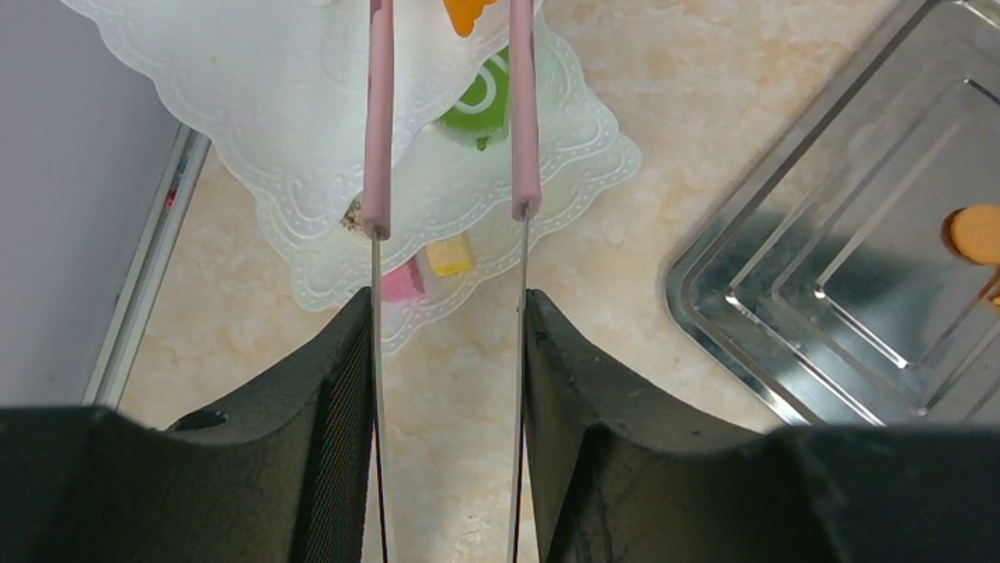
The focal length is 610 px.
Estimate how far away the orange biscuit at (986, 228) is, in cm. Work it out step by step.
Physical span ≈ 4.1 cm
Opposite edges: (986, 205), (986, 263)
Span in pixels = 263 - 205 = 58 px
Depth = focal length · physical span / span in pixels = 610 · 4.1 / 58 = 43.1 cm
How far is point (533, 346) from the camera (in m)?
0.118
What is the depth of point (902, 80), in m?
0.449
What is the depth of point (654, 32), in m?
0.475
